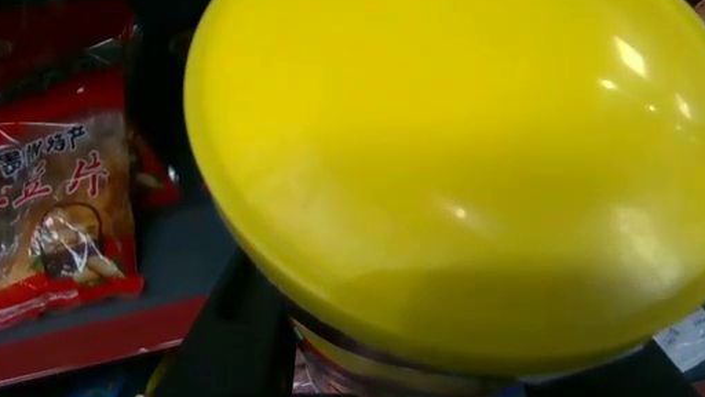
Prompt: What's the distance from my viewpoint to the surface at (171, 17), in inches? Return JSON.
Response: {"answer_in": 21.7}

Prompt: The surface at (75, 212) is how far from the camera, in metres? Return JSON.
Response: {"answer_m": 0.444}

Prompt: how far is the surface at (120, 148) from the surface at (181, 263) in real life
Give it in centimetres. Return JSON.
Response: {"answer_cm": 15.9}

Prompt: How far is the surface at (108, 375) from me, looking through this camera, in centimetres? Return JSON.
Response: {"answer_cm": 83.9}

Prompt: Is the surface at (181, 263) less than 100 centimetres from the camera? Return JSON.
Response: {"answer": true}

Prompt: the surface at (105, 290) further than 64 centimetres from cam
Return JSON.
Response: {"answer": false}

